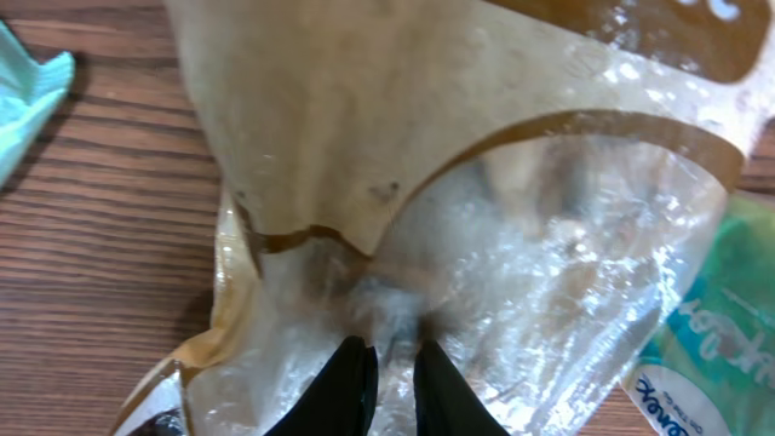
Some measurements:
If the green packet at (x=700, y=379) were pushed toward the right edge of the photo, would it get horizontally farther from the teal packet at (x=33, y=82)? yes
If I want a cropped picture showing the teal packet at (x=33, y=82) without the green packet at (x=700, y=379), should I cut from the left or right side? right
